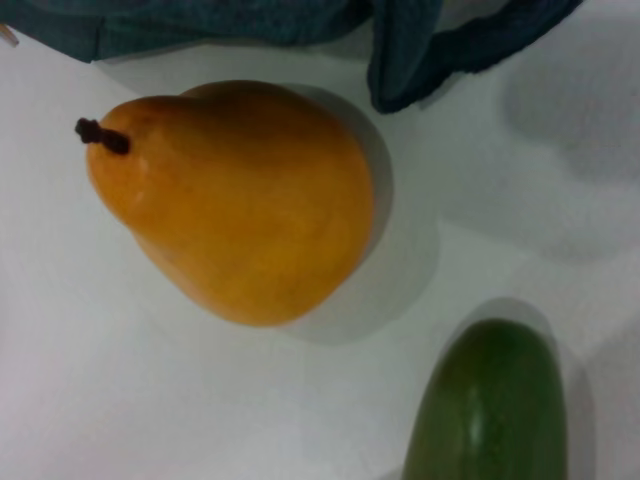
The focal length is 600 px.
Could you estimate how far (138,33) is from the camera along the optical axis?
0.227m

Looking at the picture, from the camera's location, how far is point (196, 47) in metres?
0.234

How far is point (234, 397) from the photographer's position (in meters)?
0.218

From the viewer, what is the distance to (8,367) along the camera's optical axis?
23.2cm

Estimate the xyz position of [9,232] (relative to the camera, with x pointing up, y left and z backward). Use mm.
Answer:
(4, 123, -238)

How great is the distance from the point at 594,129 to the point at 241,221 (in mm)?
129

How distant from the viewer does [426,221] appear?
8.40 inches

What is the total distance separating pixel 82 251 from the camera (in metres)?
0.233

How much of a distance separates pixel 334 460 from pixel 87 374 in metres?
0.097

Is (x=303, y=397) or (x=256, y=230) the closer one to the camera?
(x=256, y=230)

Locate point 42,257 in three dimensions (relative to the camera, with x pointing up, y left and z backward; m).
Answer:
(-0.006, 0.109, -0.235)

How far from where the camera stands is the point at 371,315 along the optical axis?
212 millimetres

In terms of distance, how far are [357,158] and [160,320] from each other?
0.098 metres

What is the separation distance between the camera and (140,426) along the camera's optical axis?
222 mm

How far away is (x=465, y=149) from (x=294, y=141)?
0.242ft

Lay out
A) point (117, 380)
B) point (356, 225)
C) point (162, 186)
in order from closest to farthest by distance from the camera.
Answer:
1. point (162, 186)
2. point (356, 225)
3. point (117, 380)

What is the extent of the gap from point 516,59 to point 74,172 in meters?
0.170

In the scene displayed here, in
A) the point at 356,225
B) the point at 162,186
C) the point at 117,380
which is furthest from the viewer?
the point at 117,380

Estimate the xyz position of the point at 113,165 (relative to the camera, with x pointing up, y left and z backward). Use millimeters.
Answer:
(18, 51, -146)

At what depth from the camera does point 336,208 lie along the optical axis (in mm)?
175

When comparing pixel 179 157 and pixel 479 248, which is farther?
pixel 479 248

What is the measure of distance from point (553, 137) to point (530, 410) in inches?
3.78

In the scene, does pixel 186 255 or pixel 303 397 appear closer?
pixel 186 255
